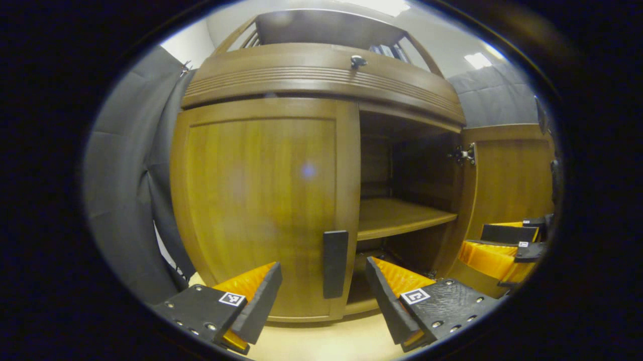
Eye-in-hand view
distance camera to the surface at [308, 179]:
7.9 inches
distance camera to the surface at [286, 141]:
7.5 inches
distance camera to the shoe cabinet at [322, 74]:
7.5 inches
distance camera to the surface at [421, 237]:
16.0 inches
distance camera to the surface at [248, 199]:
7.4 inches
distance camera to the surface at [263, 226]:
7.6 inches
